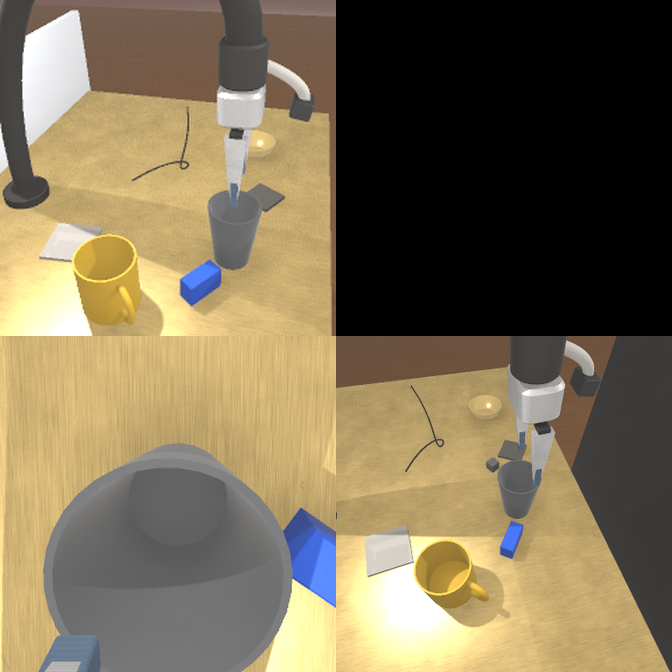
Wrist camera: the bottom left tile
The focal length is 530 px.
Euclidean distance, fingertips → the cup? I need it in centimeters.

14.2 centimetres

